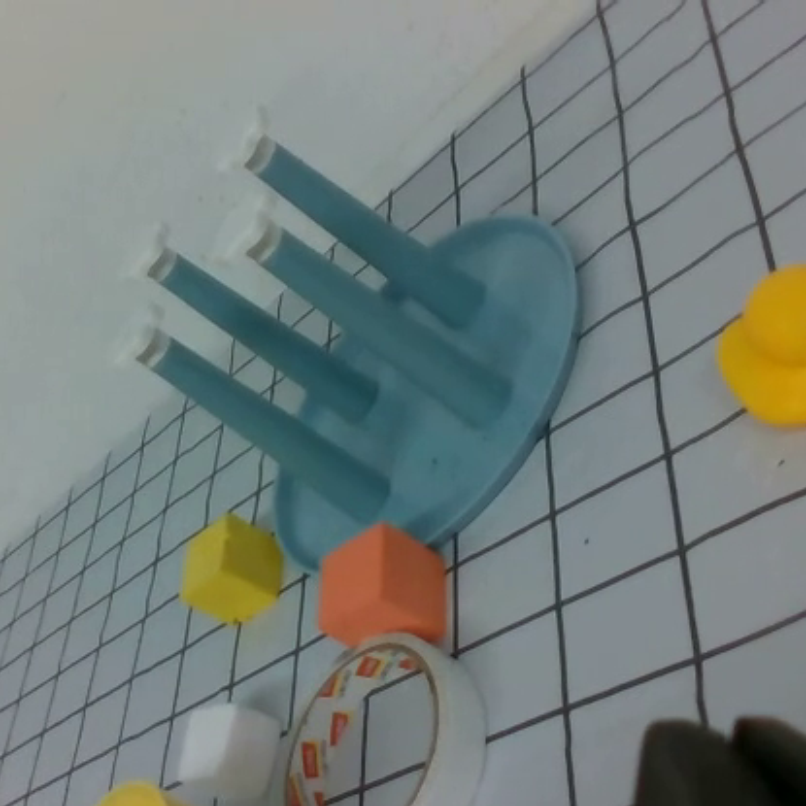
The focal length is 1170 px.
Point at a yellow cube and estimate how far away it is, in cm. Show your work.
Location: (232, 568)
Endpoints: (214, 614), (251, 527)
Size in pixels = √((251 - 214)² + (614 - 527)²) = 95 px
Real size ≈ 4.1 cm
Distance = focal length · real size / size in pixels = 1170 · 4.1 / 95 = 50.5 cm
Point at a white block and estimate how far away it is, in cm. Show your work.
Location: (228, 756)
Endpoints: (184, 742), (273, 762)
Size in pixels = √((273 - 184)² + (762 - 742)²) = 91 px
Real size ≈ 3.6 cm
Distance = focal length · real size / size in pixels = 1170 · 3.6 / 91 = 46.3 cm
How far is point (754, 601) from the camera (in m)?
0.318
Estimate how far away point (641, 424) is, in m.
0.383
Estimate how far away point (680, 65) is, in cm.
45.8
